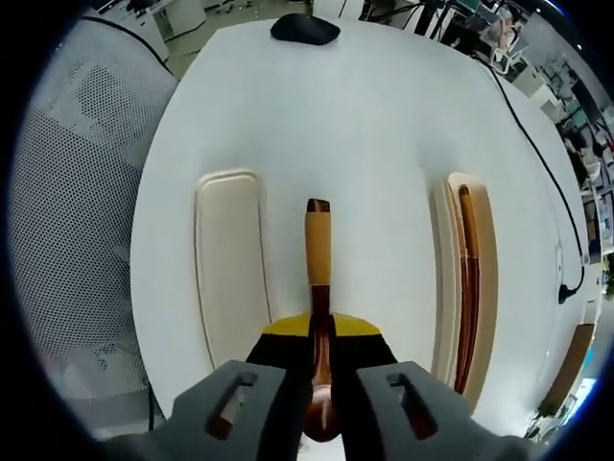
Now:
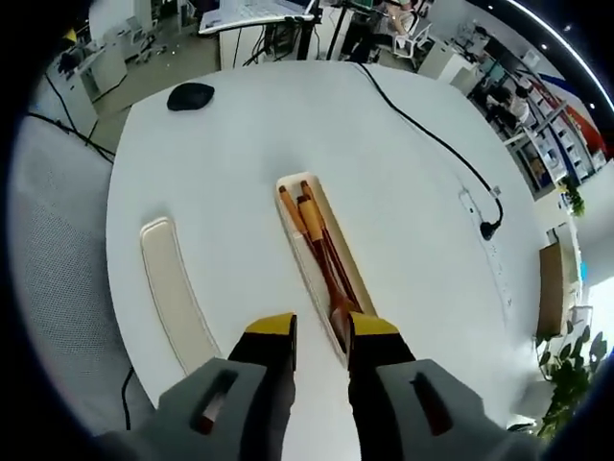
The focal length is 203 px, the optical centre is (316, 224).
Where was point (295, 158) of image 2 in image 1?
[449, 149]
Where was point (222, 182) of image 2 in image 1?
[356, 145]
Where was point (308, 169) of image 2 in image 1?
[462, 169]
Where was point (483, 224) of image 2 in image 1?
[561, 286]
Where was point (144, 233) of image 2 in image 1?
[207, 183]
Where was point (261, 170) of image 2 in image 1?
[411, 148]
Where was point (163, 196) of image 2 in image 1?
[252, 137]
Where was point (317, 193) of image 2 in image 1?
[480, 208]
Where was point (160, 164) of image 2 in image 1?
[254, 94]
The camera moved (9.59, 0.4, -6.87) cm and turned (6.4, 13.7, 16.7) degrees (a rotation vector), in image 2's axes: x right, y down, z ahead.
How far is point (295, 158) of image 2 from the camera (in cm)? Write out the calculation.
In image 1: (449, 149)
Lens distortion: too large to triangulate
Depth by eye ≈ 26.5 cm
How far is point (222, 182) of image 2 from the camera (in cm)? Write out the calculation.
In image 1: (356, 145)
Lens distortion: too large to triangulate
Depth by eye ≈ 23.3 cm
